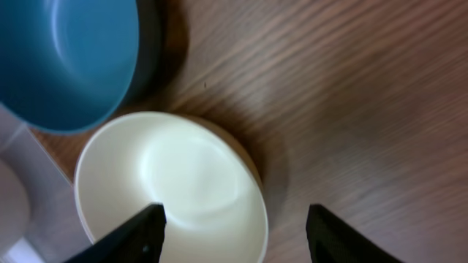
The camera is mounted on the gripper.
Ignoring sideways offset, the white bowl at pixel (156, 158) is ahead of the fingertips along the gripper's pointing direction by 14 cm.
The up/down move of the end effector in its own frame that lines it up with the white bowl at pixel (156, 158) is 6 cm down.
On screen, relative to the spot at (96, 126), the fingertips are lower.
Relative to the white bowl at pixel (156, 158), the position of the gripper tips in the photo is lower.
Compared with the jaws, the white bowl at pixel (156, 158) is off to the left.
